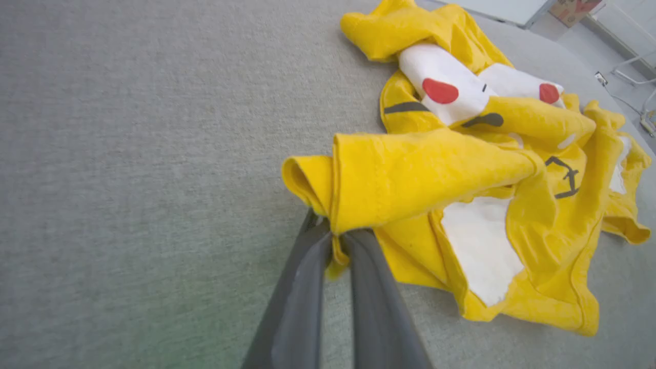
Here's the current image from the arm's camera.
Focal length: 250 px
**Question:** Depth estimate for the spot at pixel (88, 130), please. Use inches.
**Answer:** 4.7

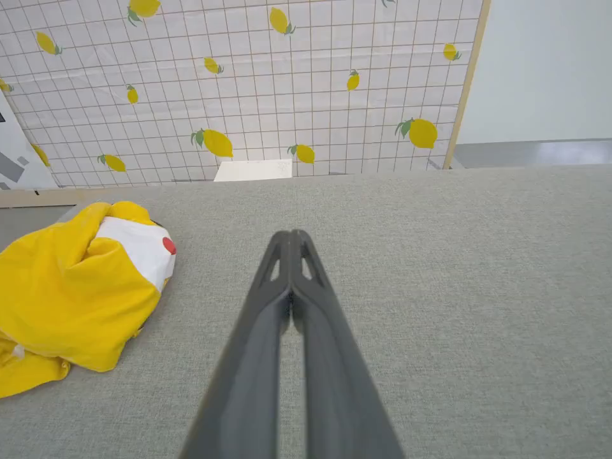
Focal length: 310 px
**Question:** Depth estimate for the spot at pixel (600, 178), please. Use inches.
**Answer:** 16.1

